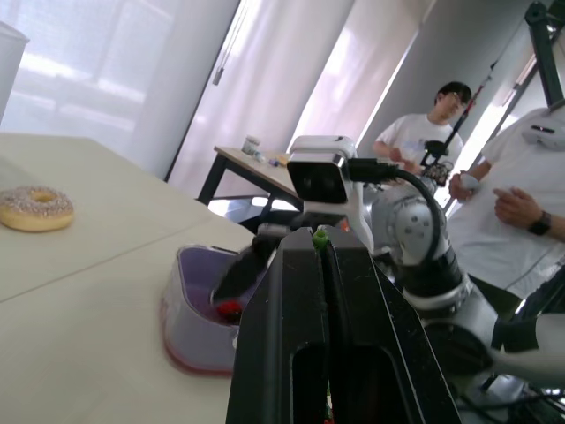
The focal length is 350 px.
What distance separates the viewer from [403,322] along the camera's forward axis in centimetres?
6.3

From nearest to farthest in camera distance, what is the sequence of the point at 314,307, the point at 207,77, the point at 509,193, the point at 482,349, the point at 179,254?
the point at 314,307 < the point at 482,349 < the point at 179,254 < the point at 509,193 < the point at 207,77

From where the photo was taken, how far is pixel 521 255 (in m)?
0.990

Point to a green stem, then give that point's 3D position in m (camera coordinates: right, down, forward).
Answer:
(320, 236), at (0.009, 0.006, 0.084)

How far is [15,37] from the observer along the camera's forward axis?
0.333 m

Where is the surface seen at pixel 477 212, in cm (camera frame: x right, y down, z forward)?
(58.3, -0.1, 104.1)

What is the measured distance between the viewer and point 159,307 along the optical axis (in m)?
0.411

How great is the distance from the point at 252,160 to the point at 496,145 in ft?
3.068

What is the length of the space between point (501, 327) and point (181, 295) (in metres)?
0.313

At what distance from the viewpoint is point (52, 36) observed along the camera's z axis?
77.5cm

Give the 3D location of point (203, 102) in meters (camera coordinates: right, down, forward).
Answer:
(-0.321, -0.443, 1.390)

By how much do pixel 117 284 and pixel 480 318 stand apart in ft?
1.292

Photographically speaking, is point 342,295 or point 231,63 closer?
point 342,295

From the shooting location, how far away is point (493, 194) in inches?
40.33

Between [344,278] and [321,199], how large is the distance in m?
0.199

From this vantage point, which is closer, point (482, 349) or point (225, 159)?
point (482, 349)

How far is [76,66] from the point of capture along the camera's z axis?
2.806 feet

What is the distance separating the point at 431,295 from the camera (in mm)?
321
